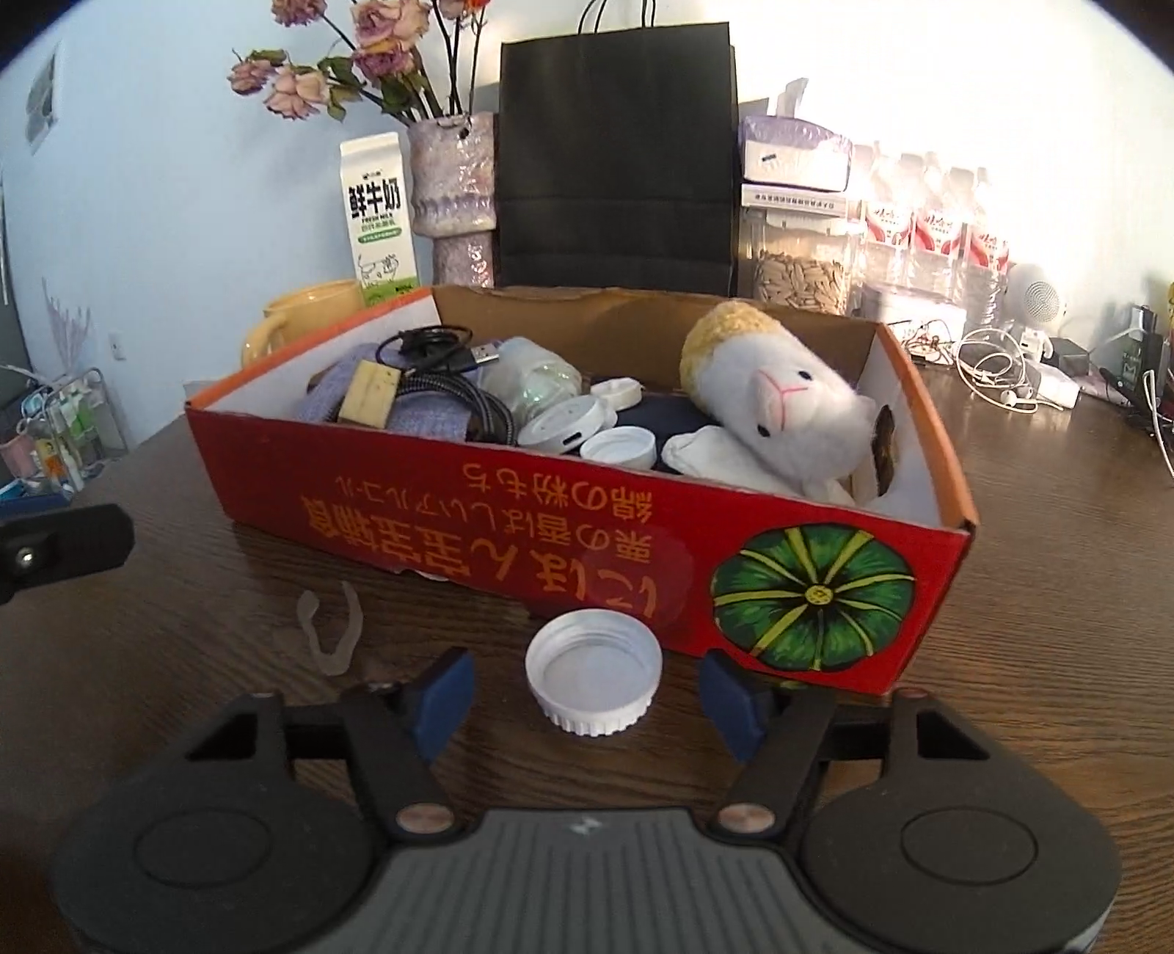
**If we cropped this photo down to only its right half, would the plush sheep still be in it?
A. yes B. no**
A. yes

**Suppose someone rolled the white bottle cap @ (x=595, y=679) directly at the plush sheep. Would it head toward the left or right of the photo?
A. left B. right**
B. right

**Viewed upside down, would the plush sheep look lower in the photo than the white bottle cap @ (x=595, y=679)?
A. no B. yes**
B. yes

